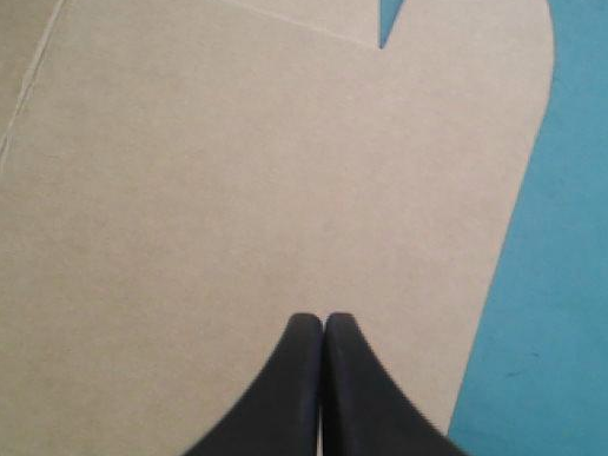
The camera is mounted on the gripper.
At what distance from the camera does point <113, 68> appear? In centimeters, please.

33.0

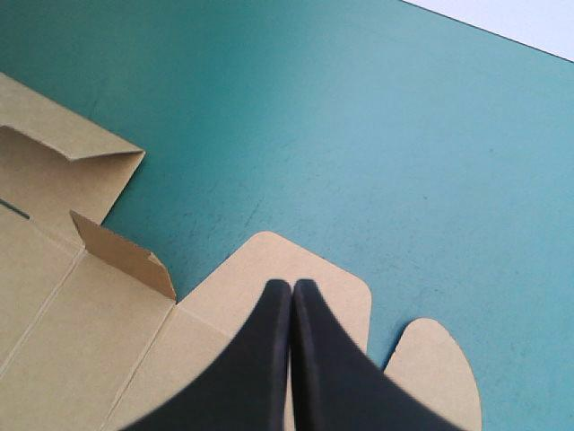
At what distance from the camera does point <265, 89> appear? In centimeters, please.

46.8

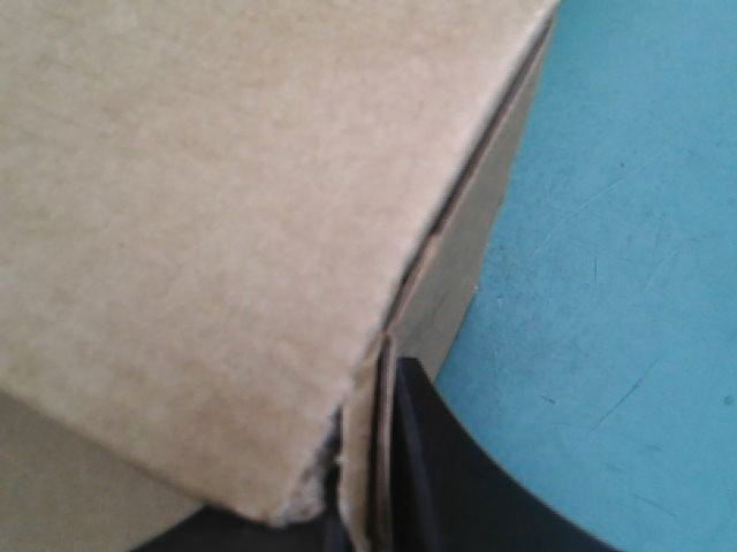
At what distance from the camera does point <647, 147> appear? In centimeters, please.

28.6

